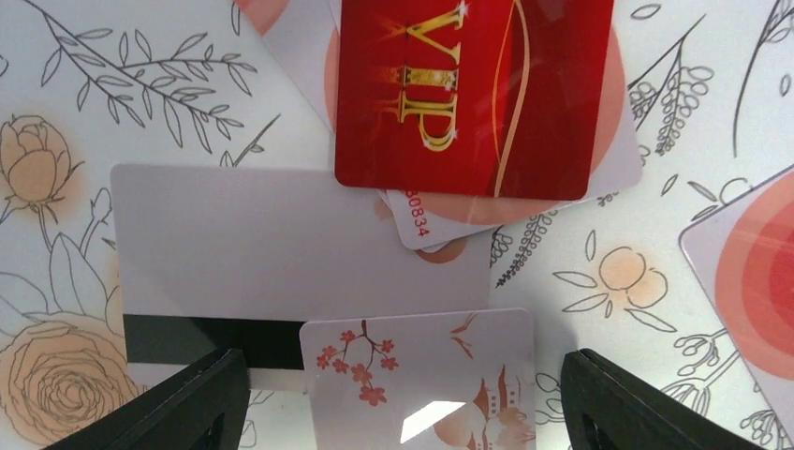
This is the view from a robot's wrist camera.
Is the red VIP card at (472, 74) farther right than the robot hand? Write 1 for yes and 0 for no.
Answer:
1
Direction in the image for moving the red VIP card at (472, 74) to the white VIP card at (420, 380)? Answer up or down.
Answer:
Down
